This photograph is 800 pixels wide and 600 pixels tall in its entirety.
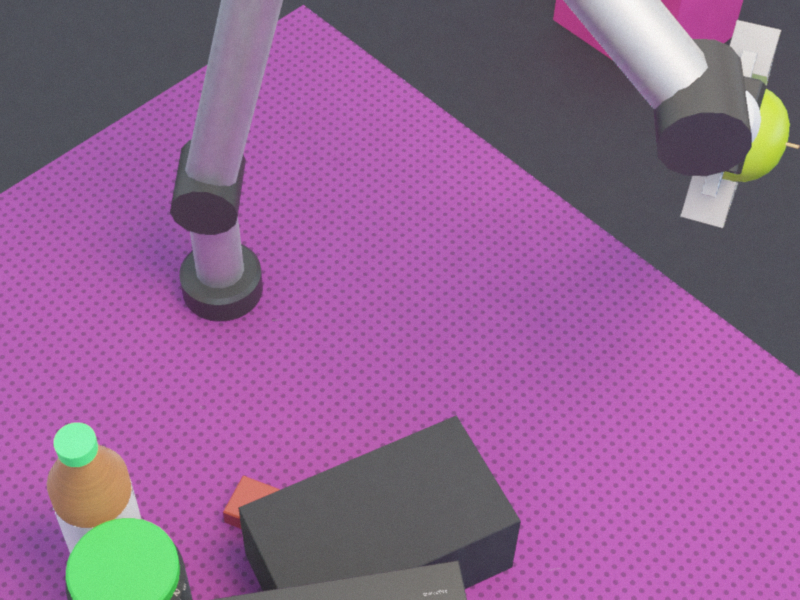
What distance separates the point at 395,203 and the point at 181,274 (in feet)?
0.774

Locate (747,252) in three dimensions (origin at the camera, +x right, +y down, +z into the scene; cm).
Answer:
(60.7, -8.3, 247.3)

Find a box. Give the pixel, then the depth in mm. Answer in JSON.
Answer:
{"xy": [386, 515], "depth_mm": 1126}

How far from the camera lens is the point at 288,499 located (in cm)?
113.3

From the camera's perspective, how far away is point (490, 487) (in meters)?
1.143

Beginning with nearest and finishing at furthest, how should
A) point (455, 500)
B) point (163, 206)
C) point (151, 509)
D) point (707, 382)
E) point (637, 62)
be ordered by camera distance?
point (637, 62), point (455, 500), point (151, 509), point (707, 382), point (163, 206)

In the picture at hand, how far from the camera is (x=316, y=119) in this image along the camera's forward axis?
1.497 m

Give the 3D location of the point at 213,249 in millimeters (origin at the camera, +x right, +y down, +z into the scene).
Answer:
(-168, -45, 1273)

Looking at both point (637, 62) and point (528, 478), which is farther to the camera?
point (528, 478)

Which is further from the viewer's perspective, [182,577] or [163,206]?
[163,206]

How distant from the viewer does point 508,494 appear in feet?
4.057

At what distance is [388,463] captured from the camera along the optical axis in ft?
3.787

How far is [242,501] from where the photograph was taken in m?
1.203

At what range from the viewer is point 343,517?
1125 millimetres

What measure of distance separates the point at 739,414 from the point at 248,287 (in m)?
0.466

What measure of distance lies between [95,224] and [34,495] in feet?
0.997

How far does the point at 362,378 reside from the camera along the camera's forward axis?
130.5 centimetres

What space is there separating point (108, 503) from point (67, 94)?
68.37 inches
